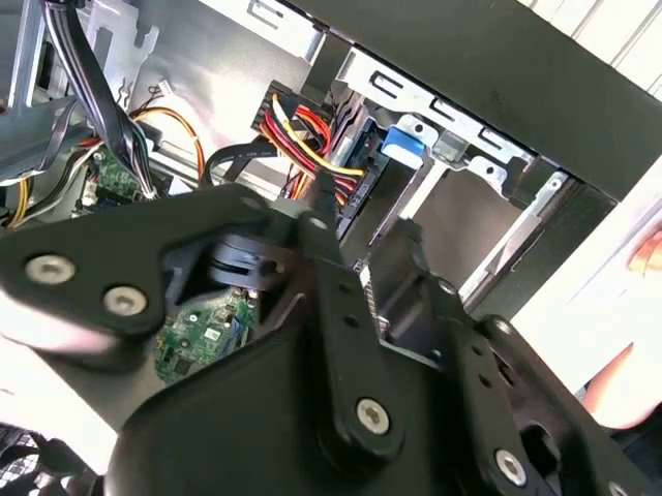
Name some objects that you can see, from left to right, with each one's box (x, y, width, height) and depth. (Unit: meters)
black cable: [25, 150, 61, 68]; 0.321 m
black cable: [36, 99, 42, 73]; 0.227 m
black cable: [40, 0, 92, 169]; 0.181 m
silver metal bracket: [86, 0, 73, 111]; 0.242 m
green circuit board: [95, 149, 45, 49]; 0.319 m
black cable: [131, 122, 25, 77]; 0.244 m
green circuit board: [155, 289, 102, 95]; 0.392 m
black cable: [200, 138, 78, 49]; 0.198 m
black cable: [223, 135, 45, 47]; 0.271 m
blue plastic latch: [381, 127, 44, 42]; 0.160 m

